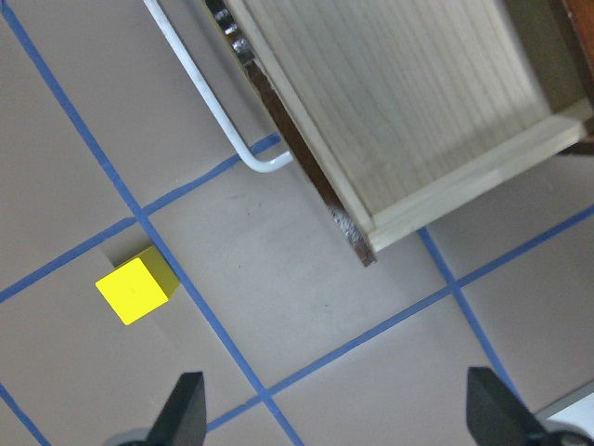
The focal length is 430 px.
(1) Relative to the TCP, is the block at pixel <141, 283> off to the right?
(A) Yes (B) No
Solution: (B) No
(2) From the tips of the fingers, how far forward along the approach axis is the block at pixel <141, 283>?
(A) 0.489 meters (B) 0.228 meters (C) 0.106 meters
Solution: (B) 0.228 meters
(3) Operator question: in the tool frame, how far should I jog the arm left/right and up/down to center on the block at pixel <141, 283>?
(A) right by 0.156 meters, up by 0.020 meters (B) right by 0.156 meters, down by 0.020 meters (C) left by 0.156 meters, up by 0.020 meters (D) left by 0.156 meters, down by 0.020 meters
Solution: (D) left by 0.156 meters, down by 0.020 meters
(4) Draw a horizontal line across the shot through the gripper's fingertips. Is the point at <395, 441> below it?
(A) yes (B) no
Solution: (A) yes
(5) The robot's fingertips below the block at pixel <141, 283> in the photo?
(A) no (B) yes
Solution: (B) yes
